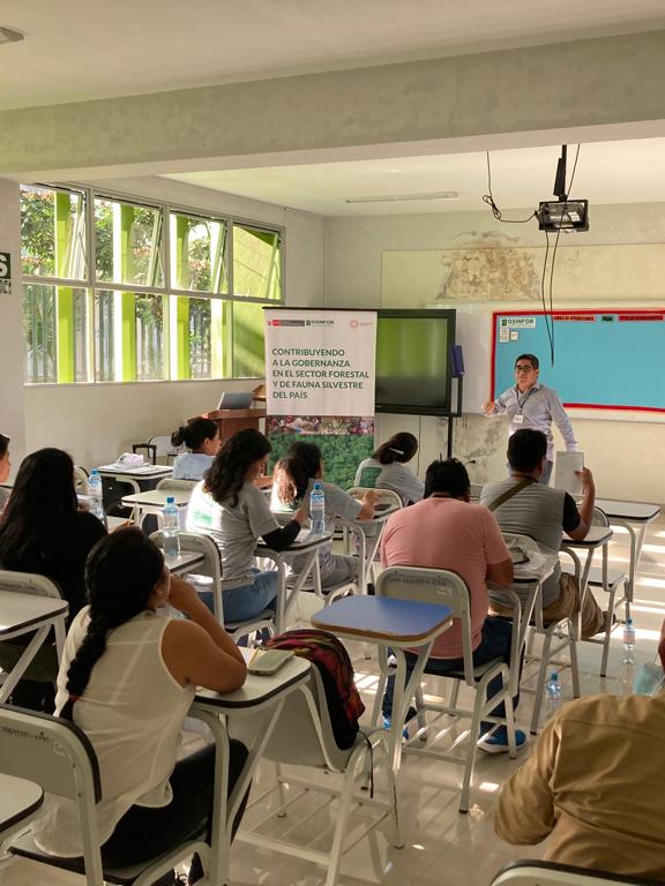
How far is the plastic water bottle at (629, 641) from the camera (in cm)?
466.0
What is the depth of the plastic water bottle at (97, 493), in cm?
535.2
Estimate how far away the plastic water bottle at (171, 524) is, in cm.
414.5
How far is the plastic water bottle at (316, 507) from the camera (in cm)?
430.5
